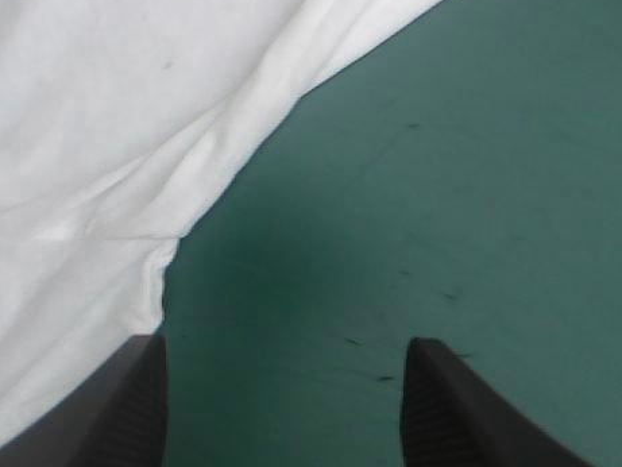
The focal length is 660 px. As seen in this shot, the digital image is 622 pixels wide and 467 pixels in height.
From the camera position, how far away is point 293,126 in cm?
25.6

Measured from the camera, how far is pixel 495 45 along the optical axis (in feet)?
0.86

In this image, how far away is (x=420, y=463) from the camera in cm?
11.1

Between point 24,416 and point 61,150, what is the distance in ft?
0.34

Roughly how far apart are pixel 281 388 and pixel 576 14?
0.19 metres

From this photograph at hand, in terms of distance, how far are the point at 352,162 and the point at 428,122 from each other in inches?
1.32

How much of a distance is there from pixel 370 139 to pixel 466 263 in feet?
0.20

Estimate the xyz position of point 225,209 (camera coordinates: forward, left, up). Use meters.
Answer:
(0.255, 0.033, 0.009)

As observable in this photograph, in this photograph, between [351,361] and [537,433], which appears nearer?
[537,433]

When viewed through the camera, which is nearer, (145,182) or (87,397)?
(87,397)

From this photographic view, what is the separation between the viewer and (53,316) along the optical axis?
0.25m

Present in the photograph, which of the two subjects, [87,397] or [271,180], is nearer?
[87,397]

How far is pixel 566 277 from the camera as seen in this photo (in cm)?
27.0

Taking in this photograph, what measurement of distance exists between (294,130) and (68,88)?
87mm

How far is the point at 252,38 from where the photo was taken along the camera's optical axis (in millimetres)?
251

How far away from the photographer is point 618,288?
27.2 cm

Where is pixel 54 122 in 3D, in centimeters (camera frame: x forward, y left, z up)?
(24.6, 9.6, 4.2)

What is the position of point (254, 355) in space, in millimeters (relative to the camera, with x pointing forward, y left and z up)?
(260, 22, -47)

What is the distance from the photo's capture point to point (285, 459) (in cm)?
26.4

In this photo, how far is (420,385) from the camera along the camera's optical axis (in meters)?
0.11

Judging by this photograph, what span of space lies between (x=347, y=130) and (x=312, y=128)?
0.01m
